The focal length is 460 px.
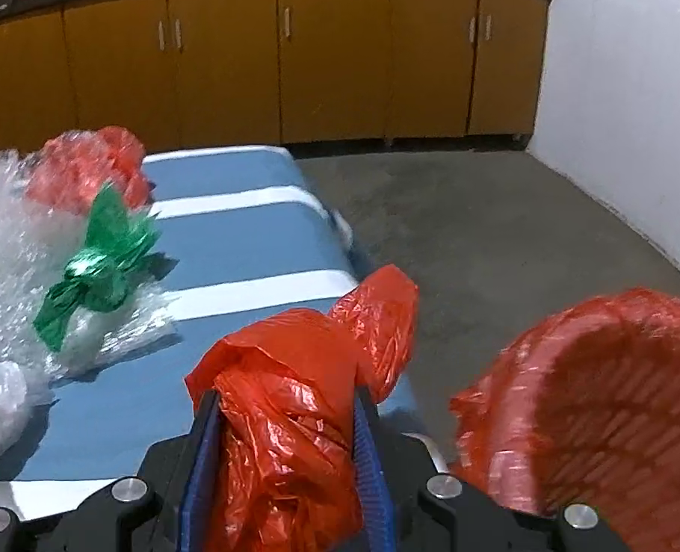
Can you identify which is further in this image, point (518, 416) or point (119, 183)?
point (119, 183)

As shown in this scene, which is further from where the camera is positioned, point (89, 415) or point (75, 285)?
point (75, 285)

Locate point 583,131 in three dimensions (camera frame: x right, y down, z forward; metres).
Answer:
(1.003, -0.585, 1.629)

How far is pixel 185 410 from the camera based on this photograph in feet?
0.65

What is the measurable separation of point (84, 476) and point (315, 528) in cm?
12.1

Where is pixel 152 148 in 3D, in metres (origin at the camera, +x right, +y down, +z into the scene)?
(-0.687, -0.481, 1.565)

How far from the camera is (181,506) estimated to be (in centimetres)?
6.9

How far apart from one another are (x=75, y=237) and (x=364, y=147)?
5.629ft

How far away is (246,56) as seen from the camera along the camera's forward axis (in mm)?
1473

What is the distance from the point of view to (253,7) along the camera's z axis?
1377mm

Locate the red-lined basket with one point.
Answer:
(663, 473)

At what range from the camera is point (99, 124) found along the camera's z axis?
1444 mm

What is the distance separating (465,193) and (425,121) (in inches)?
16.35

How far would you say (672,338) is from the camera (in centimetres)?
25.9

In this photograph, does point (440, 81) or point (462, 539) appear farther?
point (440, 81)

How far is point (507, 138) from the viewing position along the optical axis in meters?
2.03

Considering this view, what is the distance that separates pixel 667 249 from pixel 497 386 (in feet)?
5.00

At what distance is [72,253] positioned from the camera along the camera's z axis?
247 mm

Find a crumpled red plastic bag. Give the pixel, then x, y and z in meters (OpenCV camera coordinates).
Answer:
(289,436), at (-0.011, 0.037, 0.102)
